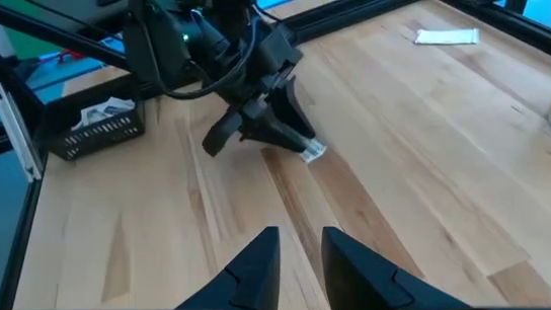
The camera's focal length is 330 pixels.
Is the gripper more to the left than the wrapper at x=312, y=152 is?
A: No
B: Yes
-> B: Yes
By how much should the gripper move forward to bring its tips level with the wrapper at x=312, y=152?
A: 77.0 cm
B: 19.0 cm
C: 30.3 cm
D: 48.3 cm
-> C: 30.3 cm
